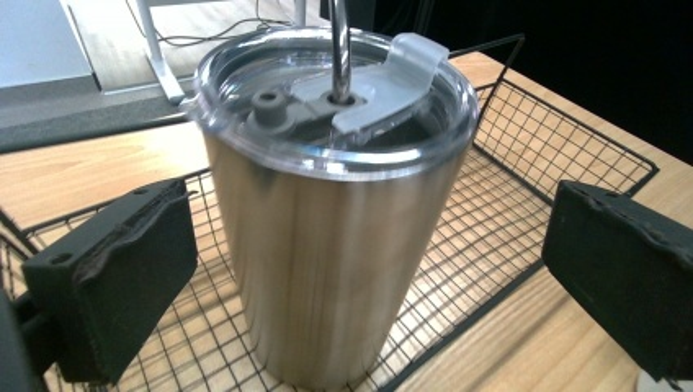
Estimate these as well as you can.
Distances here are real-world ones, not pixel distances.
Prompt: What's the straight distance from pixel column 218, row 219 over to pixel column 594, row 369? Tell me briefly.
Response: 0.280 metres

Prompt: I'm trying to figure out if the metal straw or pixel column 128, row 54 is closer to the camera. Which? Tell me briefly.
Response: The metal straw, I think.

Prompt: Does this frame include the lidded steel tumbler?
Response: Yes.

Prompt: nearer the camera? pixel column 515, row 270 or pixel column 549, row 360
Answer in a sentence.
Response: Pixel column 549, row 360 is closer to the camera.

